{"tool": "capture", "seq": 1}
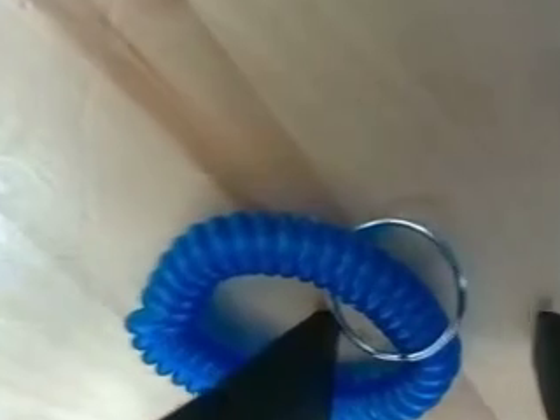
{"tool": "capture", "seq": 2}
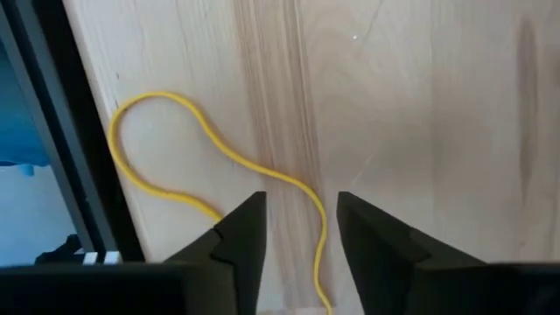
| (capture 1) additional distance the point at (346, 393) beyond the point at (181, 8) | 0.022 m |
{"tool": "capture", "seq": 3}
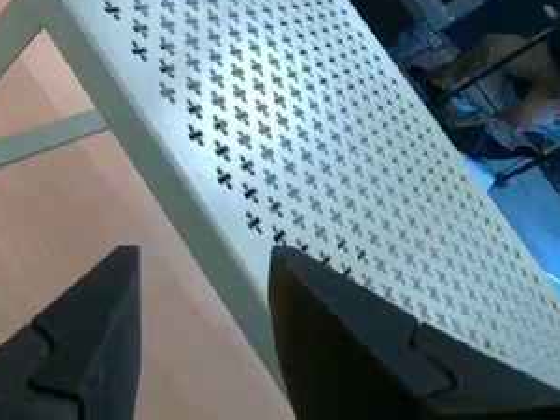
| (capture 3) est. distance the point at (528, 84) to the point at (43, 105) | 3.279 m |
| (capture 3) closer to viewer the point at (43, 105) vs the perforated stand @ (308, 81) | the perforated stand @ (308, 81) |
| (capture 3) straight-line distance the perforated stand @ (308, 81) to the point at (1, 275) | 0.173 m |
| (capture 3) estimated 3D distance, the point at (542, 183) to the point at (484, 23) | 1.425 m |
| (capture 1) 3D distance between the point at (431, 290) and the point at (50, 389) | 0.074 m |
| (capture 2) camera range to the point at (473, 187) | 0.119 m |
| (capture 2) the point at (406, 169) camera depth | 0.120 m |
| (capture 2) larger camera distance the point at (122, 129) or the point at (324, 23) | the point at (122, 129) |
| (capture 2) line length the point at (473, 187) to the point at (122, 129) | 0.156 m |
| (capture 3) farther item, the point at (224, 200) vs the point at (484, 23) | the point at (484, 23) |
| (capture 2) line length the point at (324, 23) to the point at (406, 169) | 0.068 m |
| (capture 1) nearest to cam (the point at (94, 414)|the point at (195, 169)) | the point at (195, 169) |
